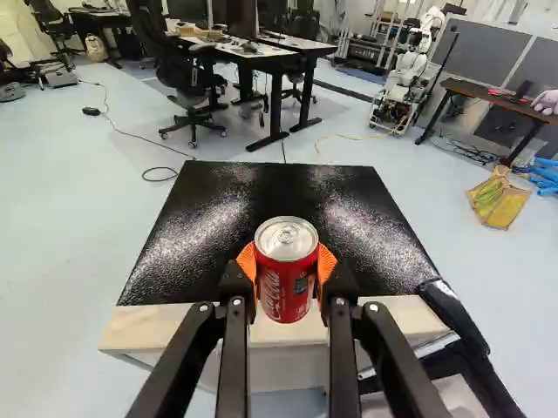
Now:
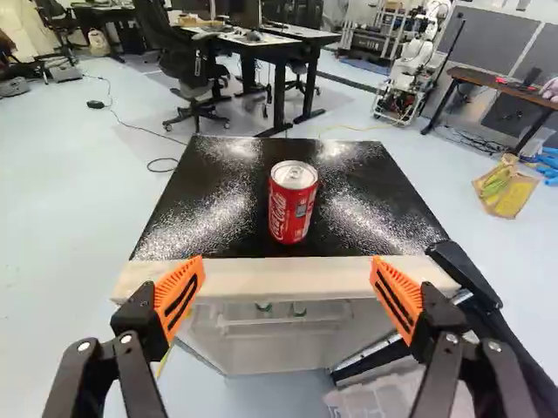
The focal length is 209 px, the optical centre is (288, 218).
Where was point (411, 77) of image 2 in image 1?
[406, 89]
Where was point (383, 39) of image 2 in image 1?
[378, 49]
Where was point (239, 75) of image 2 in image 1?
[236, 82]
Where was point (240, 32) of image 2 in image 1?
[237, 43]
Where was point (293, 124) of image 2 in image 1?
[289, 132]
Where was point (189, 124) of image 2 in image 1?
[185, 133]
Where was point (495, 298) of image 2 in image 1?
[484, 345]
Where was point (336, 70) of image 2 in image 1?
[333, 78]
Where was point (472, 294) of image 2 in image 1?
[460, 337]
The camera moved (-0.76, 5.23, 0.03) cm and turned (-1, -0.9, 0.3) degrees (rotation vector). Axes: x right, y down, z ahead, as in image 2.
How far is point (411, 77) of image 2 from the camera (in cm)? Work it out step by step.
Match in image 1: (406, 89)
Lens distortion: small
Corrected for the turn = (406, 89) rotated by (1, 0.9, -0.3) degrees = (411, 82)
Parallax in y = 82 − 77 = 5 px, too small to triangulate
Depth ≈ 225.4 cm
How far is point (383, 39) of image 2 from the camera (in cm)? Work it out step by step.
Match in image 1: (378, 49)
Lens distortion: small
Corrected for the turn = (378, 49) rotated by (1, 0.9, -0.3) degrees = (382, 41)
Parallax in y = 41 − 39 = 2 px, too small to triangulate
Depth ≈ 418.2 cm
